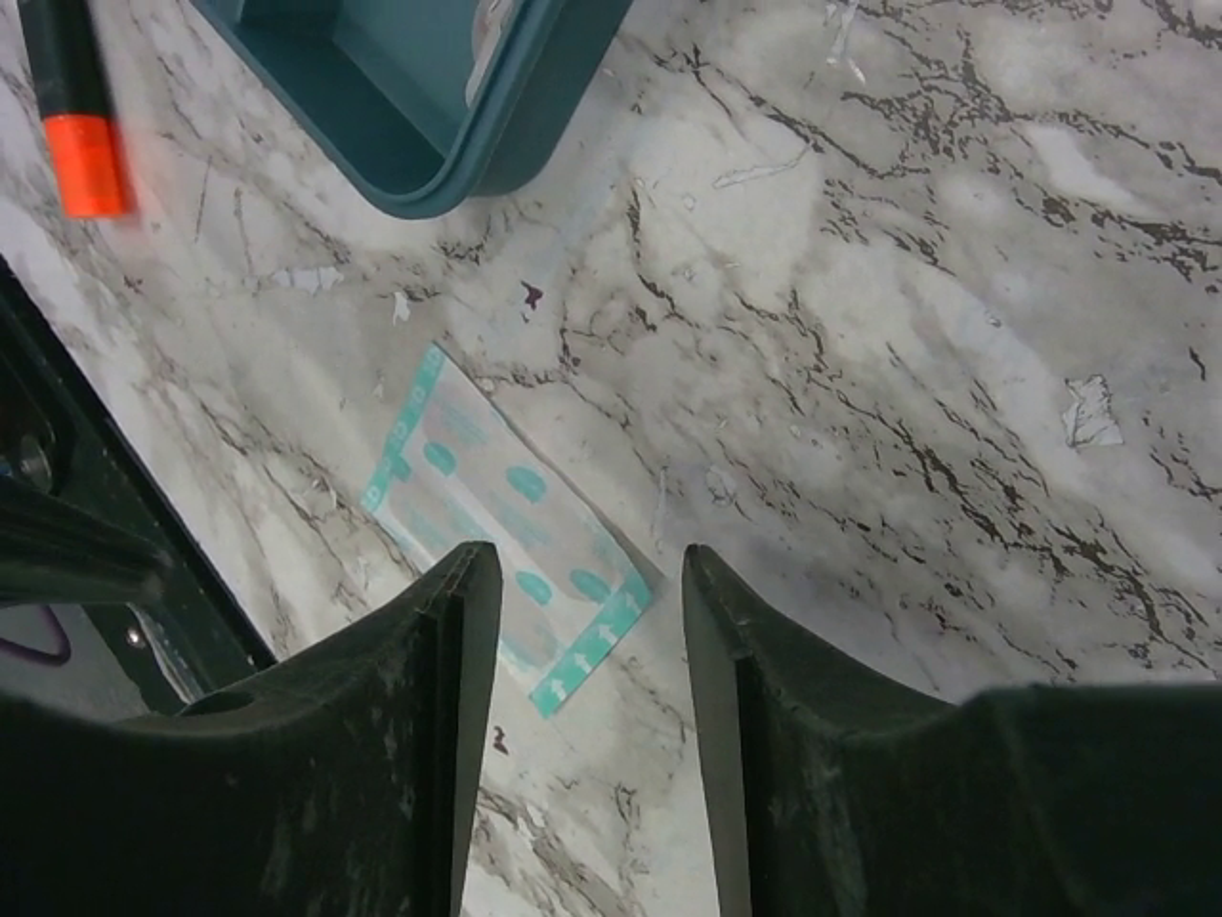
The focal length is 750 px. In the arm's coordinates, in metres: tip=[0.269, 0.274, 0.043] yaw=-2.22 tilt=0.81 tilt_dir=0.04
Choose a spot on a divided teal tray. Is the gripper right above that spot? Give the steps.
Divided teal tray: at (371, 75)
Where the gripper would land: (662, 519)
Offset right in the picture: about -0.078 m
Offset up in the picture: about 0.103 m
Picture right, in the arm's axes = (cos(yaw), sin(yaw)) = (cos(-2.22), sin(-2.22)) = (-0.605, -0.797)
Picture up, in the arm's axes = (-sin(yaw), cos(yaw)) = (0.797, -0.605)
Move = offset right * picture right + offset up * picture up = -0.078 * (-0.605, -0.797) + 0.103 * (0.797, -0.605) = (0.129, 0.000) m
Target = tip + move = (0.269, 0.274) + (0.129, 0.000) = (0.398, 0.274) m
Length of the move = sqrt(0.129^2 + 0.000^2) = 0.129 m
Lined up (within 0.02 m)? 0.129 >= 0.02, so no
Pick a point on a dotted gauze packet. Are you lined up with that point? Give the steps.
Dotted gauze packet: at (455, 478)
Where the gripper would land: (662, 519)
Offset right in the picture: about -0.066 m
Offset up in the picture: about 0.000 m
Picture right, in the arm's axes = (cos(yaw), sin(yaw)) = (cos(-2.22), sin(-2.22)) = (-0.605, -0.797)
Picture up, in the arm's axes = (-sin(yaw), cos(yaw)) = (0.797, -0.605)
Move = offset right * picture right + offset up * picture up = -0.066 * (-0.605, -0.797) + 0.000 * (0.797, -0.605) = (0.040, 0.053) m
Target = tip + move = (0.269, 0.274) + (0.040, 0.053) = (0.309, 0.327) m
Length of the move = sqrt(0.040^2 + 0.053^2) = 0.066 m
Lined up (within 0.02 m)? 0.066 >= 0.02, so no
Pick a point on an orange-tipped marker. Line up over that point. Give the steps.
Orange-tipped marker: at (86, 153)
Where the gripper would land: (662, 519)
Offset right in the picture: about -0.219 m
Offset up in the picture: about 0.096 m
Picture right, in the arm's axes = (cos(yaw), sin(yaw)) = (cos(-2.22), sin(-2.22)) = (-0.605, -0.797)
Picture up, in the arm's axes = (-sin(yaw), cos(yaw)) = (0.797, -0.605)
Move = offset right * picture right + offset up * picture up = -0.219 * (-0.605, -0.797) + 0.096 * (0.797, -0.605) = (0.209, 0.116) m
Target = tip + move = (0.269, 0.274) + (0.209, 0.116) = (0.478, 0.390) m
Length of the move = sqrt(0.209^2 + 0.116^2) = 0.239 m
Lined up before the move (within 0.02 m)? 0.239 >= 0.02, so no
